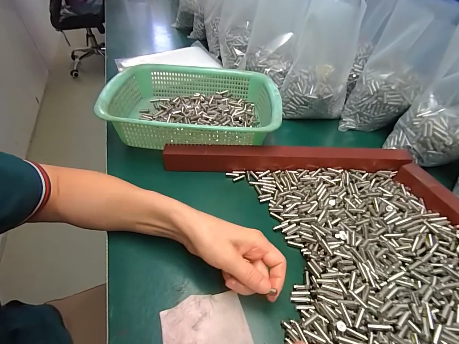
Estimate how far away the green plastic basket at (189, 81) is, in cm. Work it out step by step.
Opposite edges: (95, 102), (282, 115)
Physical size ≈ 35.0 cm
Size in the image = √((282 − 95)² + (115 − 102)²) = 187 px
Focal length ≈ 250 px
Distance from the camera = focal length × physical size ÷ size in the image = 250 × 35.0 ÷ 187 = 46.8 cm
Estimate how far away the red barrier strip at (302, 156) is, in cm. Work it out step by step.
Opposite edges: (162, 158), (411, 158)
Physical size ≈ 40.9 cm
Size in the image = 411 − 162 = 249 px
Distance from the camera = focal length × physical size ÷ size in the image = 250 × 40.9 ÷ 249 = 41.1 cm
